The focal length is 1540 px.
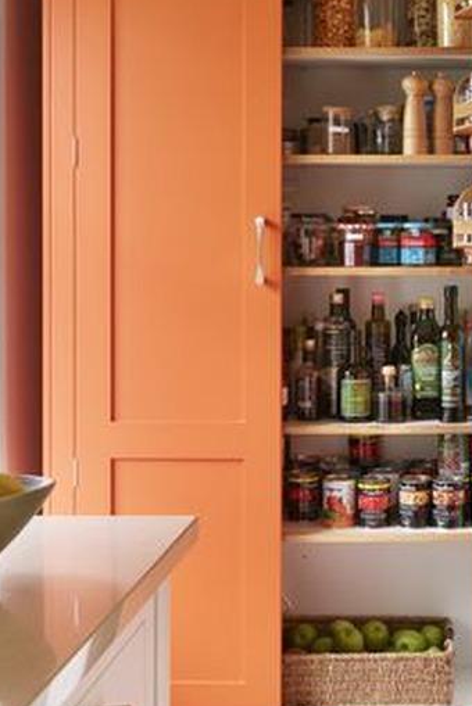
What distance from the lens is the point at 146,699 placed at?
1895 mm

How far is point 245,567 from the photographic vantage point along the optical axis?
357cm

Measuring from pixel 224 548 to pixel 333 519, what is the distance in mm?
290

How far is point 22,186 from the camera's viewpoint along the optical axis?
3659mm

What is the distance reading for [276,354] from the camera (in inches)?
139

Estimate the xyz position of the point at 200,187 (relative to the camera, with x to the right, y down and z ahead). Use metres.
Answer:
(-0.08, -0.38, 3.52)

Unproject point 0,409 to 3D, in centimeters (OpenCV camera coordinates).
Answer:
(-53, 13, 347)

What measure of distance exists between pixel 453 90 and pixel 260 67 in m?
0.50

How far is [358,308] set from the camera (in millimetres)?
3913

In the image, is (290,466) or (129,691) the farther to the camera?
(290,466)

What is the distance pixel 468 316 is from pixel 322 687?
3.14 ft

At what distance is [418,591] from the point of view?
395 cm

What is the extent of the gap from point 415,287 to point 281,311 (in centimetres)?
53

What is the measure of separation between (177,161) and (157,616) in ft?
5.67

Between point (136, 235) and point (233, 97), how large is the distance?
386mm

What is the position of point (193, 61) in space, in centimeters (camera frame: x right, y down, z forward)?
(-10, -67, 349)

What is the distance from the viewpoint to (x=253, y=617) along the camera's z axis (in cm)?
357

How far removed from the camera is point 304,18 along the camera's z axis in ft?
12.4

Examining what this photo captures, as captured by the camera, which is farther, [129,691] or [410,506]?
[410,506]

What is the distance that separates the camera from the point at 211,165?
351cm
